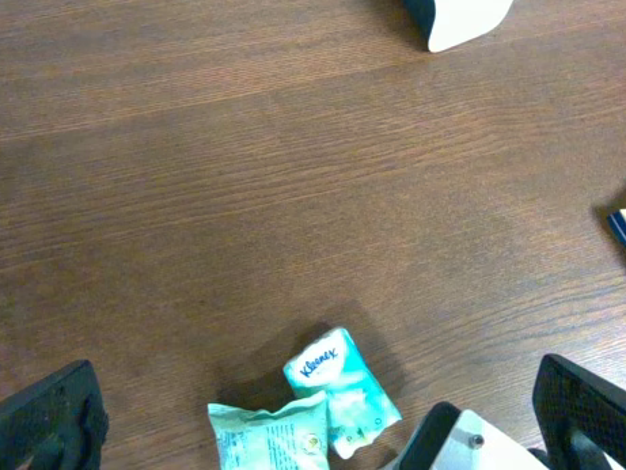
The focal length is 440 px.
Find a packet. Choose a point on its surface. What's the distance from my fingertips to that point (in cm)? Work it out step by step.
Where the fingertips would meet: at (316, 383), depth ~ 9.5 cm
Packet: at (329, 368), depth ~ 30.6 cm
Ahead = object depth - fingertip depth = 30.6 - 9.5 = 21.1 cm
Right of the fingertips ~ 0.7 cm
Down from the fingertips ~ 6.4 cm
Total distance = sqrt(ahead**2 + right**2 + down**2) = sqrt(21.1**2 + 0.7**2 + 6.4**2) = 22.1 cm
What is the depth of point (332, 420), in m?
0.30
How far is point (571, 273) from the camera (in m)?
0.37
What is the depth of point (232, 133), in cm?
37.9
